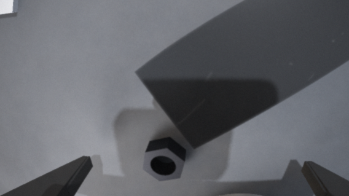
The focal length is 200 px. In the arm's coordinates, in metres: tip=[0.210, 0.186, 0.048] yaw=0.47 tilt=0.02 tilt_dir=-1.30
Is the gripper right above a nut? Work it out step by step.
Nut: at (162, 167)
Spot straight below the gripper: (197, 153)
Offset right in the image ~ -0.019 m
Offset up in the image ~ -0.007 m
Image right, in the arm's axes = (cos(yaw), sin(yaw)) = (cos(0.47), sin(0.47)) = (0.892, 0.453)
Image up, in the arm's axes = (-sin(yaw), cos(yaw)) = (-0.453, 0.892)
Move = offset right * image right + offset up * image up = -0.019 * (0.892, 0.453) + (-0.007) * (-0.453, 0.892) = (-0.014, -0.015) m
Target = tip + move = (0.210, 0.186) + (-0.014, -0.015) = (0.196, 0.171) m
Distance to move = sqrt((-0.014)**2 + (-0.015)**2) = 0.021 m
Lined up (within 0.02 m)? 0.021 >= 0.02, so no
